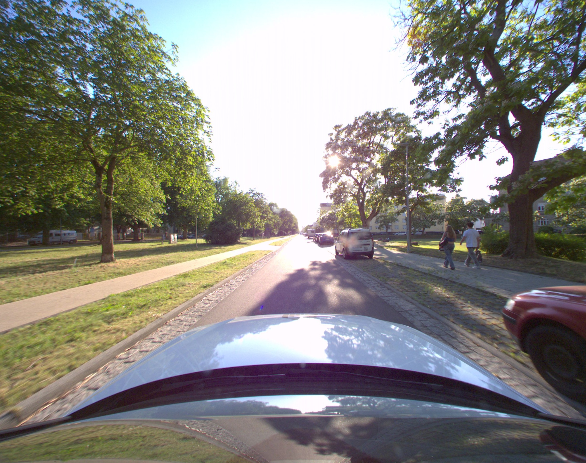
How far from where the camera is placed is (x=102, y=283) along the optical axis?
20.7 ft

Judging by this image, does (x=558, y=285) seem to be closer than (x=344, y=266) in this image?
Yes

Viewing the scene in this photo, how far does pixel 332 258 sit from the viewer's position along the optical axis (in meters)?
13.2

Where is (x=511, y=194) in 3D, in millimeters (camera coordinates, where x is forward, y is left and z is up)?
(7746, -7556, 1231)

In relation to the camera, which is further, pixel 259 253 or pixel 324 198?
pixel 324 198

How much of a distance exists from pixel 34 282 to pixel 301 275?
7556 mm

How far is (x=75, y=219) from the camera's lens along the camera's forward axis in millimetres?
30539

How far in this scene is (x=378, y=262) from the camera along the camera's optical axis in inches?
423

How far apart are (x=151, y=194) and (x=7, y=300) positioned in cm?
865

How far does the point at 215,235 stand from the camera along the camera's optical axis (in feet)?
84.5

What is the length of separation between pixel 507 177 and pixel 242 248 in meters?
20.4

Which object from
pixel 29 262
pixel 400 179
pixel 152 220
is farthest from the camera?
pixel 152 220

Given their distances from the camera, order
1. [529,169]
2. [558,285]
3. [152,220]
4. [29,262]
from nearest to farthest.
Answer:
[558,285]
[529,169]
[29,262]
[152,220]

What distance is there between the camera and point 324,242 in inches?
1111

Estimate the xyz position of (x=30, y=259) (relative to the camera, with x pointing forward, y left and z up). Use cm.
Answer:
(1182, 1438, -155)

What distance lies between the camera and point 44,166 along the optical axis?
960 centimetres

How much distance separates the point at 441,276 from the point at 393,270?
1.88 metres

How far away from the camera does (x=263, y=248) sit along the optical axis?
23.2 meters

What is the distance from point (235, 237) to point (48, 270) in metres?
18.8

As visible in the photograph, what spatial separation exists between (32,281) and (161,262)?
4.72 m

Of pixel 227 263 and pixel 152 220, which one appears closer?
pixel 227 263

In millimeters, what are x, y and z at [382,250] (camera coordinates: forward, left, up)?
(16388, -6376, -1521)

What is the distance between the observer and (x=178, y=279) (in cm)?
714
